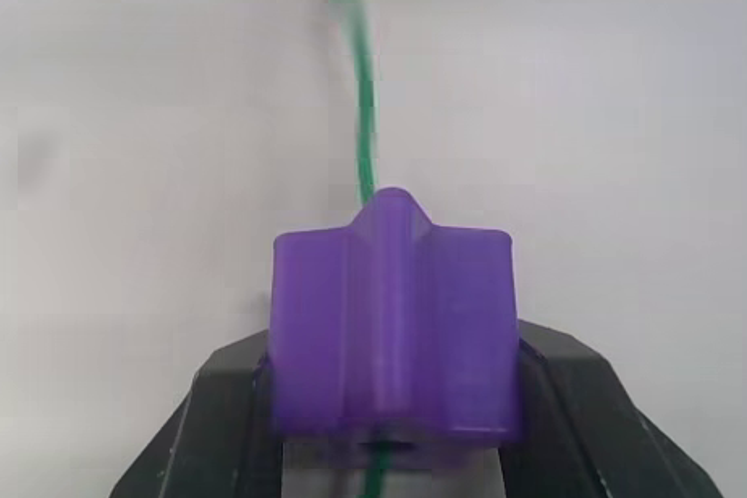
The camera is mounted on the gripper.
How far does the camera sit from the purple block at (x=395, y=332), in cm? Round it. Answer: About 7cm from the camera.
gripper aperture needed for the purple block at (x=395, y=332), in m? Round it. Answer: 0.03m wide.
